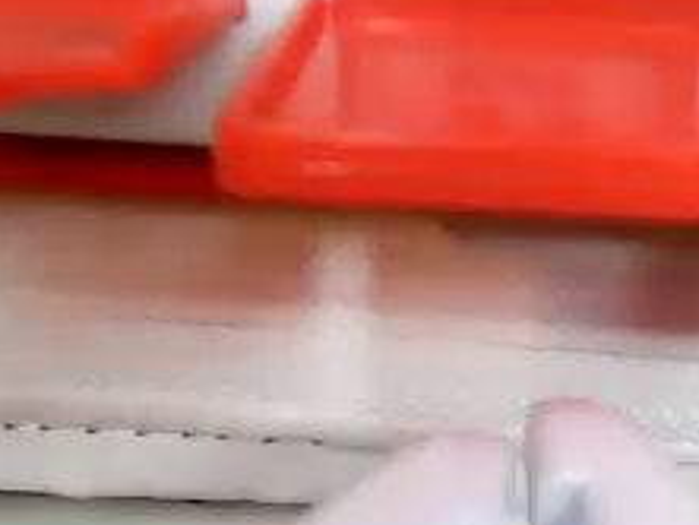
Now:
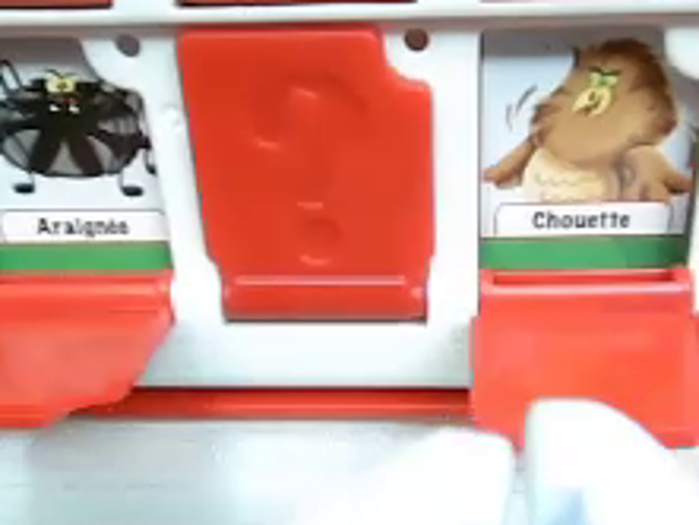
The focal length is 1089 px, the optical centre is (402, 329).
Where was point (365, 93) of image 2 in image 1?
out of view
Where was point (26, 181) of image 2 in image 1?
out of view
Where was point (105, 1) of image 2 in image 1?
out of view
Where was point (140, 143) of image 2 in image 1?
out of view
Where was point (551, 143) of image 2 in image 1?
out of view
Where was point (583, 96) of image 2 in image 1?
out of view
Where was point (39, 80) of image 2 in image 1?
out of view
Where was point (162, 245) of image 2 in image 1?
out of view
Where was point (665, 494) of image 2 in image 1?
on the gripper
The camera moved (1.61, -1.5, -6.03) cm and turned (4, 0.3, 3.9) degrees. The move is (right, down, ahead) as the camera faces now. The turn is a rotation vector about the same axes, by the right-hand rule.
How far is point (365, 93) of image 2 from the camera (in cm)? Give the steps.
In image 1: out of view, so can't triangulate
Depth by eye ~ 12.1 cm
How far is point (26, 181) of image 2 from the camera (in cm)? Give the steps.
In image 1: out of view, so can't triangulate
Depth by eye ~ 13.9 cm
